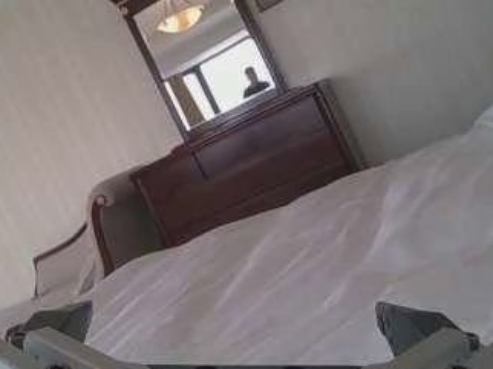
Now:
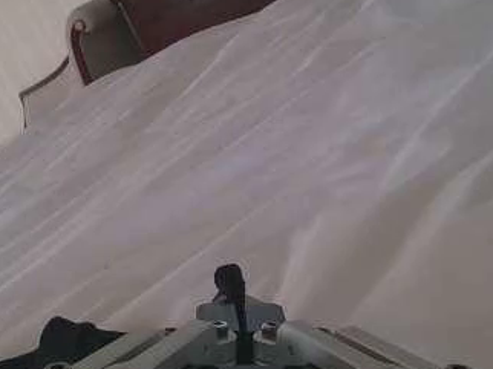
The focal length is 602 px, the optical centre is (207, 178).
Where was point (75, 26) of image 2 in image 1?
[97, 201]
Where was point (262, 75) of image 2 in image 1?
[298, 296]
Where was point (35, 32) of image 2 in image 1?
[55, 200]
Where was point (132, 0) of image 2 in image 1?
[150, 178]
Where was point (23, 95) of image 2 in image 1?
[37, 260]
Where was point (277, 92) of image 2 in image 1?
[317, 321]
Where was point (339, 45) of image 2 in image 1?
[365, 277]
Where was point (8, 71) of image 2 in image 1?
[24, 235]
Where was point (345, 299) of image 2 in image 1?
out of view
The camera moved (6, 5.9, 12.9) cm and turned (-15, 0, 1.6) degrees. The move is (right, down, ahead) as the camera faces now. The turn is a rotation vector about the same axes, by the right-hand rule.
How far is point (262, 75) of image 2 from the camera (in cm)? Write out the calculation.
Match in image 1: (298, 296)
Lens distortion: small
Without the rotation = (298, 296) rotated by (15, 0, -1.6) degrees = (298, 134)
Disparity in y = 134 - 75 = 59 px
Pixels from centre = 134 - 178 = -44 px
Depth = (focal length × move down - pixels from centre × move ahead) / disparity = (602 × 5.9 - (-44) × 12.9) / 59 = (3551.8 - (-567.6)) / 59 = 4119.4 / 59 = 69.8 cm
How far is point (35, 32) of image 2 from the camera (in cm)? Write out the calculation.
Match in image 1: (55, 200)
Lens distortion: small
Without the rotation = (55, 200) rotated by (15, 0, -1.6) degrees = (50, 44)
Disparity in x = 50 - 35 = 15 px
Pixels from centre = 50 - 207 = -157 px
Depth = (focal length × move right - pixels from centre × move ahead) / disparity = (602 × 6 - (-157) × 12.9) / 15 = (3612 - (-2025.3)) / 15 = 5637.3 / 15 = 375.8 cm
